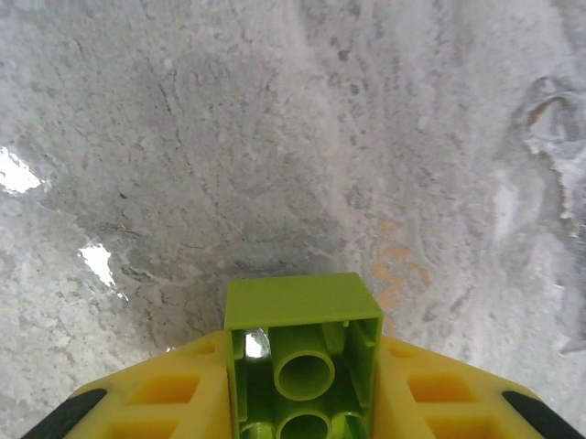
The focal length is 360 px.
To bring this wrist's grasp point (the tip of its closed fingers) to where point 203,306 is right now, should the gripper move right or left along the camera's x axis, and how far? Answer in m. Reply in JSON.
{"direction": "left", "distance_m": 0.026}

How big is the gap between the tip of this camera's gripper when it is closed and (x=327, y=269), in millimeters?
24

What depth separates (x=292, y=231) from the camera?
0.095 m

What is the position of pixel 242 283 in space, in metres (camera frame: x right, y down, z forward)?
(-0.013, 0.015, 0.083)

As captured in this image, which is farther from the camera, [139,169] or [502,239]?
[502,239]

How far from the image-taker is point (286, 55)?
0.268ft

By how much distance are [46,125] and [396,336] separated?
108 millimetres

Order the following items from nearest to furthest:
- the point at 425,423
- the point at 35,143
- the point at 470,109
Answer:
the point at 425,423 → the point at 35,143 → the point at 470,109

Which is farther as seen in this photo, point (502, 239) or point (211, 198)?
point (502, 239)

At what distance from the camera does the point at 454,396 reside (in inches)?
2.73

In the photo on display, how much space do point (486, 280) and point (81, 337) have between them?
0.118m

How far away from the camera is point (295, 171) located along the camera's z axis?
9.0cm

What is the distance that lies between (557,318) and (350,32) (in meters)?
0.121

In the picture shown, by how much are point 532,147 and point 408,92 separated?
4.4 cm

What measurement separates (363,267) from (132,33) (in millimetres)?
80

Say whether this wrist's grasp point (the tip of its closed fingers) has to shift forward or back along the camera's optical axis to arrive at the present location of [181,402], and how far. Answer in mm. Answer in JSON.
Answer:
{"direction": "back", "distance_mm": 34}

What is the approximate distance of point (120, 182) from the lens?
0.082 meters

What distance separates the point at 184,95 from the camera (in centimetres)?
7.9

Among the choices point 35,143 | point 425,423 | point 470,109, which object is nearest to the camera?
point 425,423

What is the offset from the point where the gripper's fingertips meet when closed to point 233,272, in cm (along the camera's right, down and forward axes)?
(-1.8, -2.1, 0.1)

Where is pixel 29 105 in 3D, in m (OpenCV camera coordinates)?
(-0.055, -0.024, 0.073)

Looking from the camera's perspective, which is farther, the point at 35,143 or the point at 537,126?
the point at 537,126

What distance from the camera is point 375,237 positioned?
0.101m

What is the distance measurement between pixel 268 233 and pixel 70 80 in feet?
0.180

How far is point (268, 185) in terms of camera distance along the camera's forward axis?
90 millimetres

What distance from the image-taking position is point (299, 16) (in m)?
0.080

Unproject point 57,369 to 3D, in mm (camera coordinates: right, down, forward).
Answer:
(-62, 38, 91)
